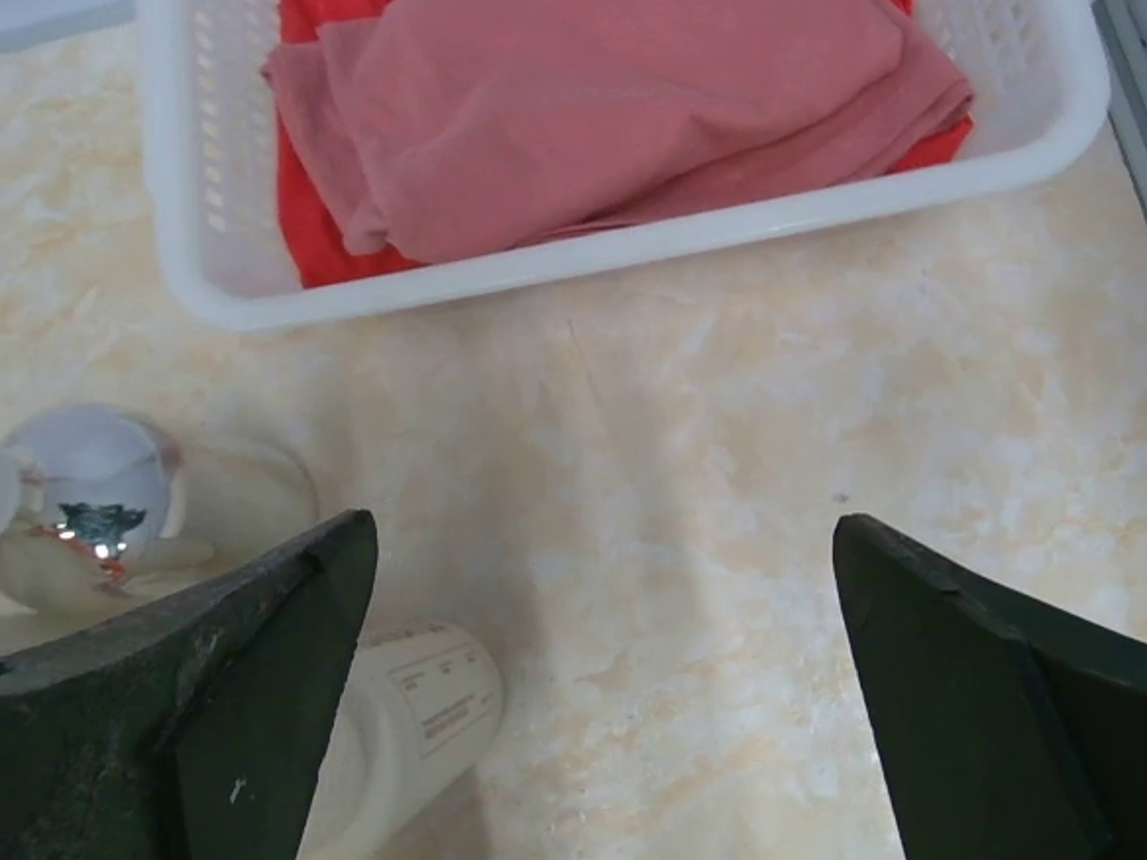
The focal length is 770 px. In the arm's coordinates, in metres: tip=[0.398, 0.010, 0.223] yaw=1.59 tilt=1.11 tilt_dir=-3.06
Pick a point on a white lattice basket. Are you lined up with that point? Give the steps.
White lattice basket: pixel (1006, 2)
Going straight down, the gripper lands at: (661, 566)
Offset right in the image ≈ 0.139 m
Offset up in the image ≈ 0.208 m
Image right, in the arm's axes = (cos(yaw), sin(yaw)) = (cos(1.59), sin(1.59)) = (-0.019, 1.000)
Image up, in the arm's axes = (-sin(yaw), cos(yaw)) = (-1.000, -0.019)
Move = offset right × image right + offset up × image up = 0.139 × (-0.019, 1.000) + 0.208 × (-1.000, -0.019) = (-0.211, 0.135) m
New position = tip + move = (0.398, 0.010) + (-0.211, 0.135) = (0.187, 0.145) m
Length of the move = √((-0.211)² + 0.135²) = 0.250 m
Lined up (within 0.02 m)? 0.250 ≥ 0.02, so no
